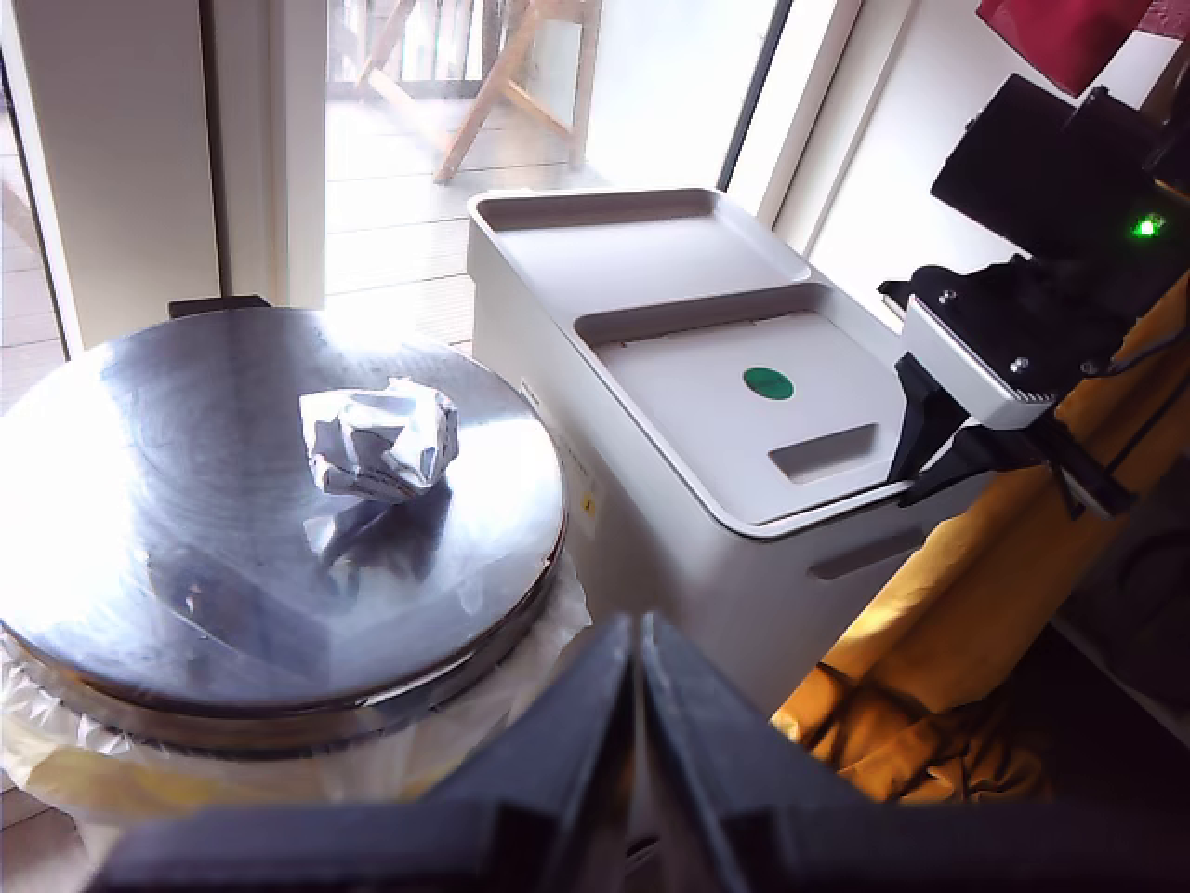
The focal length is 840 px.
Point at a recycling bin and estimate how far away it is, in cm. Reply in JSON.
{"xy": [651, 538], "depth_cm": 50.3}
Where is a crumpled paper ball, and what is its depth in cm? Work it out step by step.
Location: (380, 439)
Opposite edges: (306, 457), (458, 429)
Apparent size = √((458 - 306)² + (457 - 429)²) = 155 px
True size ≈ 7.7 cm
Depth = focal length · true size / apparent size = 840 · 7.7 / 155 = 41.7 cm
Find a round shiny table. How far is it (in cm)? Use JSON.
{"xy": [168, 559], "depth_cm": 37.6}
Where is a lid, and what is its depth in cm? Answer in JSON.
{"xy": [746, 384], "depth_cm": 57.5}
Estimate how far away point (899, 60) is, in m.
1.030
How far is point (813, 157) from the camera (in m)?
1.165
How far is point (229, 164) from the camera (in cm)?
60.6
